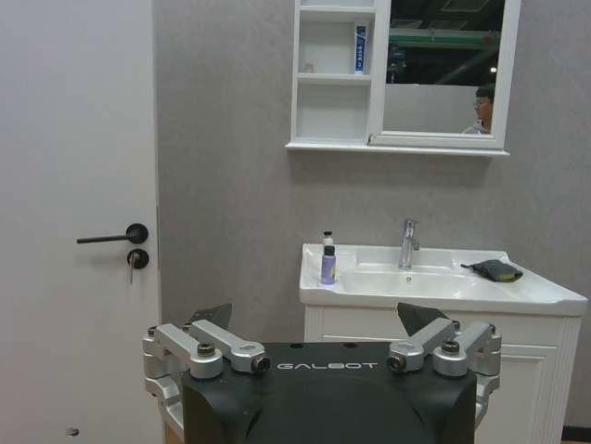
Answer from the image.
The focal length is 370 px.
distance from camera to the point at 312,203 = 144.7 centimetres.
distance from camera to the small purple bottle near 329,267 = 116.1 centimetres.
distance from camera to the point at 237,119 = 141.1 centimetres.
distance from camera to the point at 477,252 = 143.5 centimetres.
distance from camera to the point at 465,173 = 140.7 centimetres.
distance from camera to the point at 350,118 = 139.1 centimetres.
